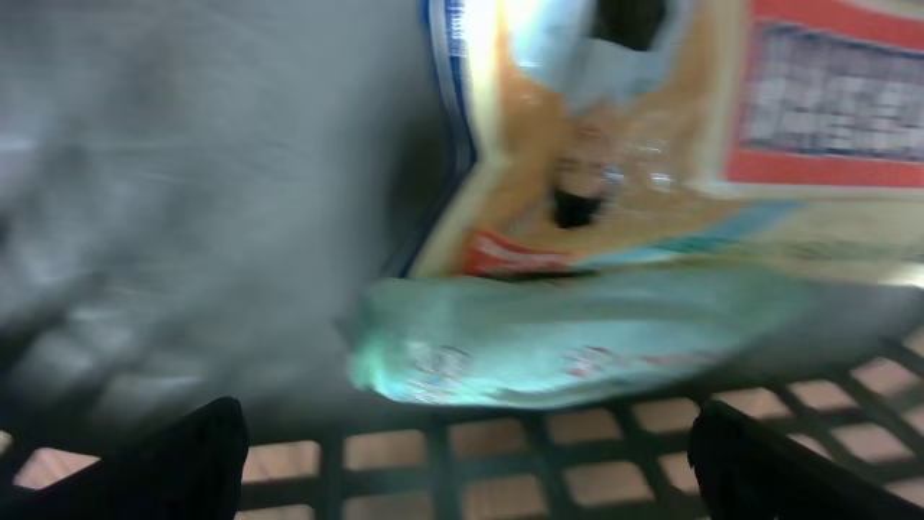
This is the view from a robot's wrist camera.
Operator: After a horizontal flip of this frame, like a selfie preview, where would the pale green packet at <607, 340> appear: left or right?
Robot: left
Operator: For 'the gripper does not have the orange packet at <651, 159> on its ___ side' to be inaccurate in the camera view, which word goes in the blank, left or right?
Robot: right
